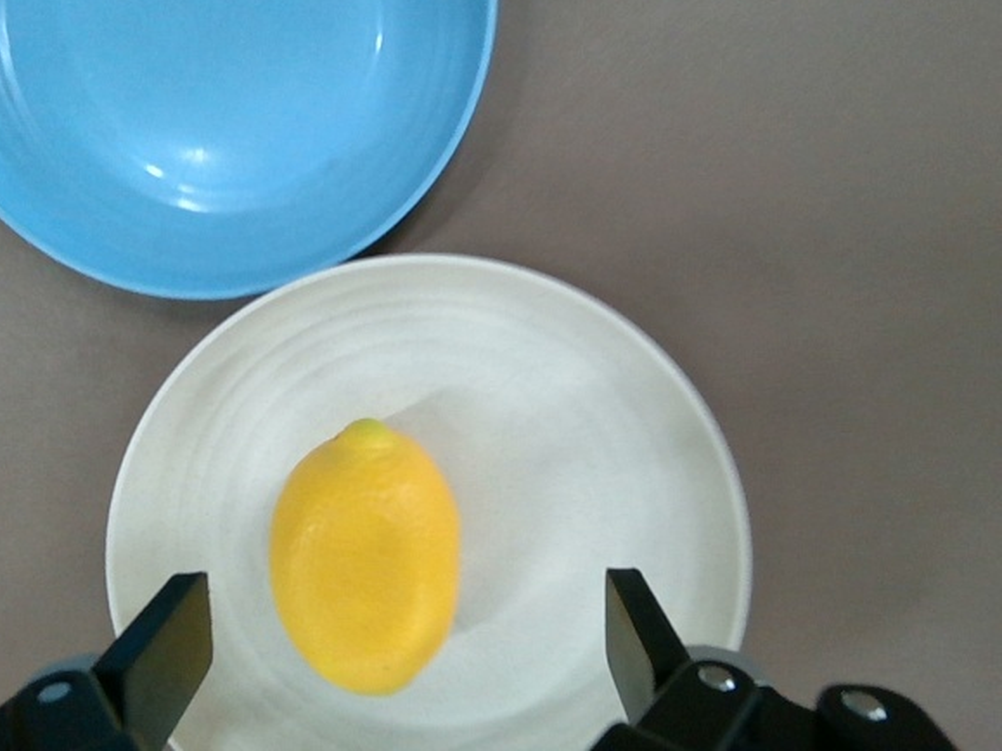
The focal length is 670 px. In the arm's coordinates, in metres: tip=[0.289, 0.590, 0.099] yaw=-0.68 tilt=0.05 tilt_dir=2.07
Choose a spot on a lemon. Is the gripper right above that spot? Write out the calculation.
Lemon: at (366, 525)
Going straight down, the gripper lands at: (422, 519)
Error right in the picture ≈ -0.017 m
Error up in the picture ≈ 0.000 m
Picture right, in the arm's axes = (cos(yaw), sin(yaw)) = (cos(-0.68), sin(-0.68)) = (0.778, -0.629)
Picture up, in the arm's axes = (-sin(yaw), cos(yaw)) = (0.629, 0.778)
Move = error right × picture right + error up × picture up = -0.017 × (0.778, -0.629) + 0.000 × (0.629, 0.778) = (-0.013, 0.011) m
Target = tip + move = (0.289, 0.590) + (-0.013, 0.011) = (0.276, 0.601) m
Distance to move = √((-0.013)² + 0.011²) = 0.017 m
Lined up (within 0.02 m)? 0.017 < 0.02, so yes
